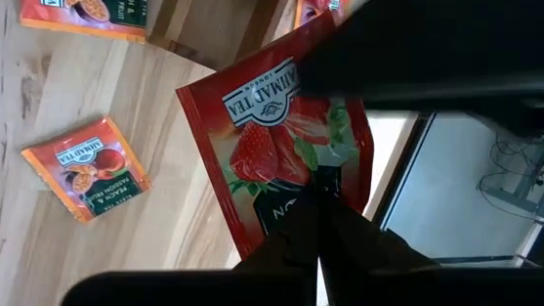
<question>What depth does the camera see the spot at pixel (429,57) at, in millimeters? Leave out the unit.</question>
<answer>64</answer>
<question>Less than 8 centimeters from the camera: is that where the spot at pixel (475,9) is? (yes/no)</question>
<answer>yes</answer>
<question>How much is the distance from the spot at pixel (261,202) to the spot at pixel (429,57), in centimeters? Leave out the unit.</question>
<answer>6.8</answer>
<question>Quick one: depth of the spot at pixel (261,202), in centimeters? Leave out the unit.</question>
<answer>10.8</answer>
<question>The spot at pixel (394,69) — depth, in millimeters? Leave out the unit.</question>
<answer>68</answer>
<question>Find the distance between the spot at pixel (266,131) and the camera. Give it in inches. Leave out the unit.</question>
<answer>4.2</answer>
